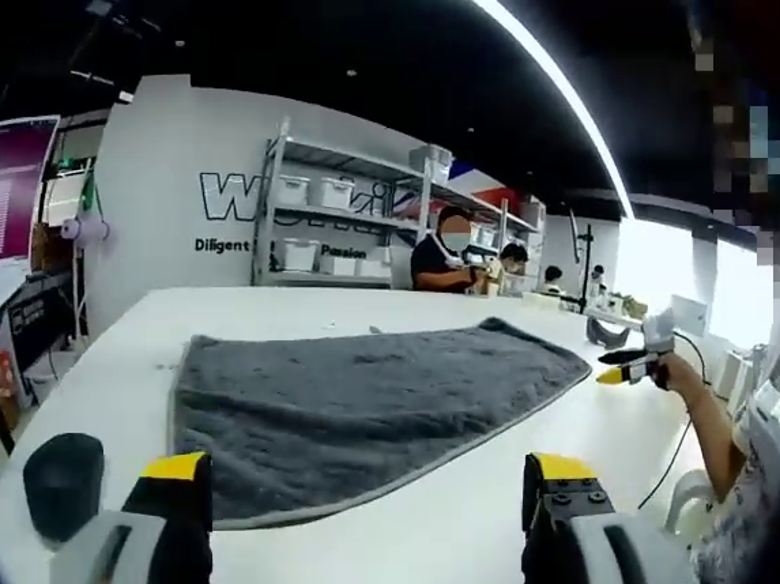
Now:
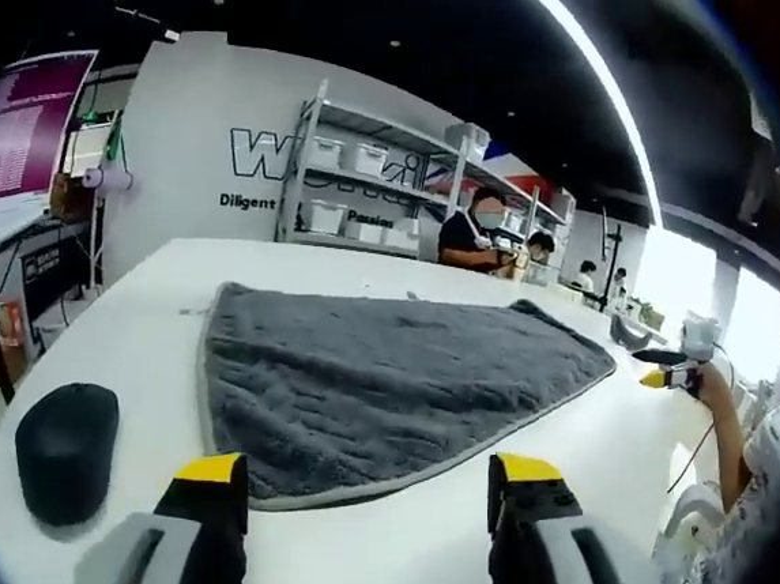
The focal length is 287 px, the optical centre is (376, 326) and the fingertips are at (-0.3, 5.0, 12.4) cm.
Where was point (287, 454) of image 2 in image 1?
[236, 487]
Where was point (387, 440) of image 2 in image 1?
[324, 472]
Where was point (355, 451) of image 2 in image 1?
[295, 482]
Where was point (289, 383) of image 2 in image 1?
[243, 426]
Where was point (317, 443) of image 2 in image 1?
[261, 477]
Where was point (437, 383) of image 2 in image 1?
[379, 417]
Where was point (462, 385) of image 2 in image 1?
[402, 417]
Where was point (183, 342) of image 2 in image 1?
[156, 394]
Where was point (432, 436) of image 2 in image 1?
[365, 466]
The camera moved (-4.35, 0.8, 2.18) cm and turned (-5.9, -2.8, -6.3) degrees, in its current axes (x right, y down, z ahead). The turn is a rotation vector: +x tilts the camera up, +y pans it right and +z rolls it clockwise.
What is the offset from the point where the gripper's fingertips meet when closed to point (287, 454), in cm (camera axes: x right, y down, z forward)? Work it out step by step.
Same point in image 1: (236, 487)
Lens distortion: too large to triangulate
Estimated depth: about 13.4 cm
Right of the camera: about -4.6 cm
Down from the camera: about 6.7 cm
Offset = (right, down, depth) - fingertips = (-4.6, 6.7, 13.4) - (-0.3, 5.0, 12.4) = (-4.3, 1.7, 1.0) cm
Between the fingers? maybe
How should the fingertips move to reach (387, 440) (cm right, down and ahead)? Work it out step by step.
Same point in image 1: (324, 472)
Lens distortion: too large to triangulate
Estimated depth: about 16.6 cm
Right of the camera: about 0.7 cm
Down from the camera: about 7.0 cm
Offset = (right, down, depth) - fingertips = (0.7, 7.0, 16.6) - (-0.3, 5.0, 12.4) = (1.0, 2.0, 4.2) cm
Between the fingers? no
